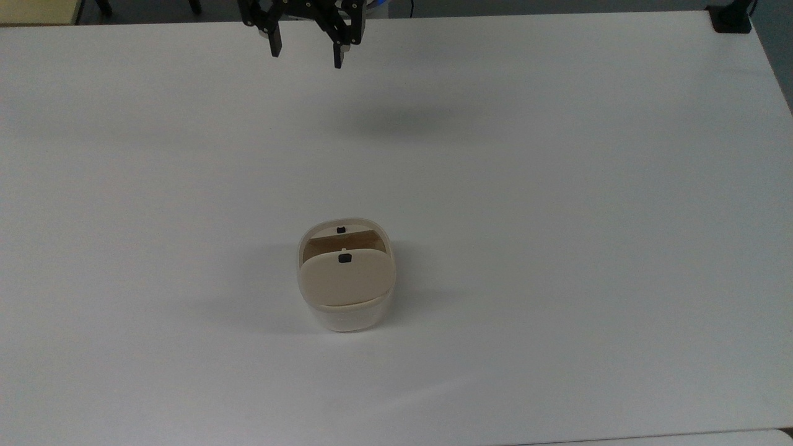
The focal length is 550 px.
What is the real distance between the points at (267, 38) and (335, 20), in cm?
9.1
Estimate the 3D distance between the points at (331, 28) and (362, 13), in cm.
3.8
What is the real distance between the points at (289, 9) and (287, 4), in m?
0.017
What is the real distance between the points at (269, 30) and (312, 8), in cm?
7.4
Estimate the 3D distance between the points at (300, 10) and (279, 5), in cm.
2.4
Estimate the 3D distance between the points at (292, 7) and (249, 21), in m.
0.059
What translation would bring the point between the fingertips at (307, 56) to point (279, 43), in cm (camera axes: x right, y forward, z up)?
-3.4, -0.4, 1.5
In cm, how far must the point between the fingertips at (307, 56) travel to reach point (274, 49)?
4.0
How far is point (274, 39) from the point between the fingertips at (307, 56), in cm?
4.3
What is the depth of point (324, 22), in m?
0.606
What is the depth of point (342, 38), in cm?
63.0
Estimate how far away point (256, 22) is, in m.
0.637
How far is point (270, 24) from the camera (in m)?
0.629
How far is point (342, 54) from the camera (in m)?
0.656
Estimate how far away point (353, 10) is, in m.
0.591
